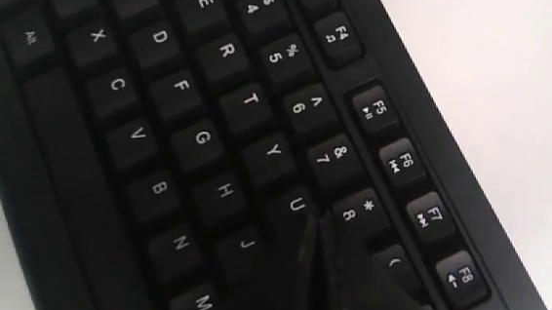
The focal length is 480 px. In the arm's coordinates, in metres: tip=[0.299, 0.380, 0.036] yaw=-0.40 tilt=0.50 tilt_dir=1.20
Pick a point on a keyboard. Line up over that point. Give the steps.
Keyboard: at (211, 84)
Spot straight below the gripper: (315, 263)
Offset right in the image: about -0.036 m
Offset up in the image: about 0.057 m
Image right, in the arm's axes = (cos(yaw), sin(yaw)) = (cos(-0.40), sin(-0.40)) = (0.921, -0.389)
Image up, in the arm's axes = (-sin(yaw), cos(yaw)) = (0.389, 0.921)
Move = offset right * image right + offset up * image up = -0.036 * (0.921, -0.389) + 0.057 * (0.389, 0.921) = (-0.011, 0.067) m
New position = tip + move = (0.299, 0.380) + (-0.011, 0.067) = (0.288, 0.447) m
Length of the move = sqrt((-0.011)^2 + 0.067^2) = 0.068 m
Lined up before the move (within 0.02 m)? 0.068 >= 0.02, so no
